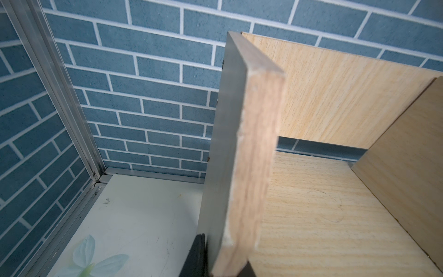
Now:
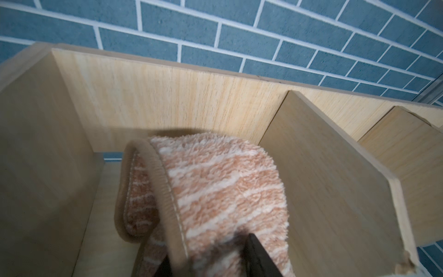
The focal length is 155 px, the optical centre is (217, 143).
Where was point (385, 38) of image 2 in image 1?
out of view
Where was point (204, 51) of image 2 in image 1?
hidden
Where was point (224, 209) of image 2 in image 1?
out of view
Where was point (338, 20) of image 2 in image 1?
out of view
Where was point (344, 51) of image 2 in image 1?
out of view
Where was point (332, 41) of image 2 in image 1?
out of view
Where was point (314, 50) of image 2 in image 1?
[424, 59]
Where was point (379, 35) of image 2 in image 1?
out of view
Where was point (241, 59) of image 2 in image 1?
hidden
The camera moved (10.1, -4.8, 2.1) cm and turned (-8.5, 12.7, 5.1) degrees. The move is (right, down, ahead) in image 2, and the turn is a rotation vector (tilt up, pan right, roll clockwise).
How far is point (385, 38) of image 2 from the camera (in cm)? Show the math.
Match in image 1: out of view, so can't triangulate
Depth ≈ 33.5 cm
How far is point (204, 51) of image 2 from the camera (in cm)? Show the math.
Match in image 1: hidden, so can't triangulate
Depth ≈ 28.1 cm
